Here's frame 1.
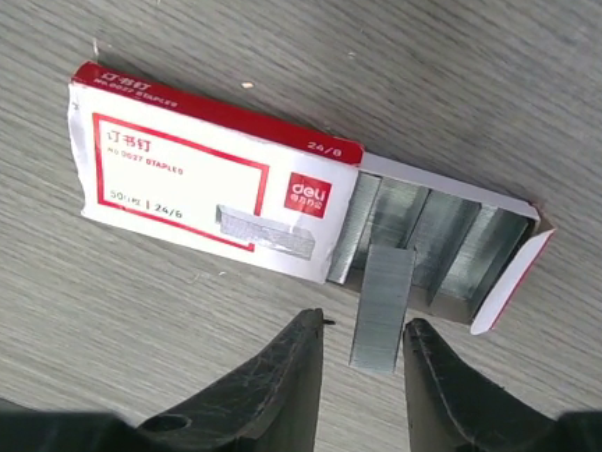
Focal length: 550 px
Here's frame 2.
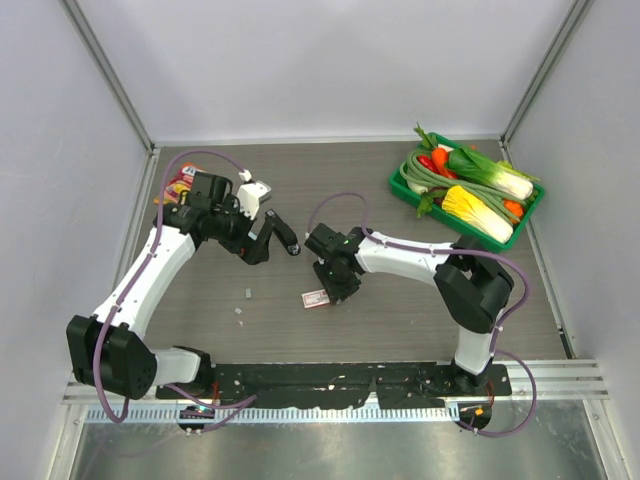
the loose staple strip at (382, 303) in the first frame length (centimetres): 3.5
